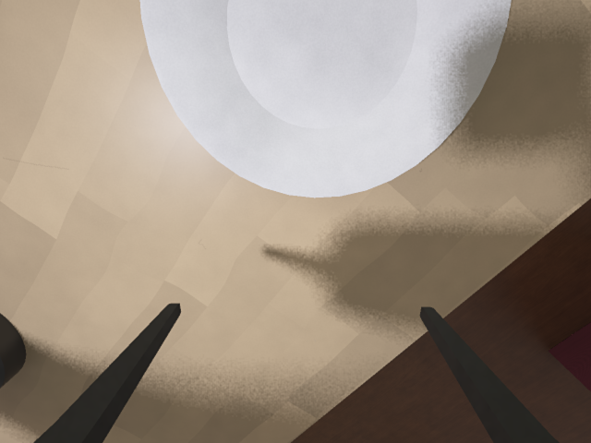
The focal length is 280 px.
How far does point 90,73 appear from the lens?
148 mm

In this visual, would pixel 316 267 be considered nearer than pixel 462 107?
No

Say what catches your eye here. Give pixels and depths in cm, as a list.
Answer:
- plate [322,82]: 14.4 cm

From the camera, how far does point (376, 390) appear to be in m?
1.110

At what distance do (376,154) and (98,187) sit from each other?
0.547 feet

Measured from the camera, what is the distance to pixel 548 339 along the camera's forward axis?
1.001 meters

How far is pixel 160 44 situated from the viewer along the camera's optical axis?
13.0 cm

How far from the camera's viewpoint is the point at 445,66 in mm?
134

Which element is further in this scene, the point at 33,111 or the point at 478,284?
the point at 478,284

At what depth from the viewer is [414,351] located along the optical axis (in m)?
1.033

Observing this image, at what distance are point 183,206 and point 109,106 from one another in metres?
0.067

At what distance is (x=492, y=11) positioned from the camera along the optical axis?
0.403 ft

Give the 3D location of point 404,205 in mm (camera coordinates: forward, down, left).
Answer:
(171, -10, -67)

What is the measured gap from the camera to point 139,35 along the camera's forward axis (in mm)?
142

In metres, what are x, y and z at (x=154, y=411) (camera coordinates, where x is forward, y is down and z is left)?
(0.242, 0.166, 0.123)

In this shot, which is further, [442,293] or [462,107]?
[442,293]

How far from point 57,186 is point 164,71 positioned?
0.105 meters

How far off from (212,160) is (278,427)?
0.237 meters
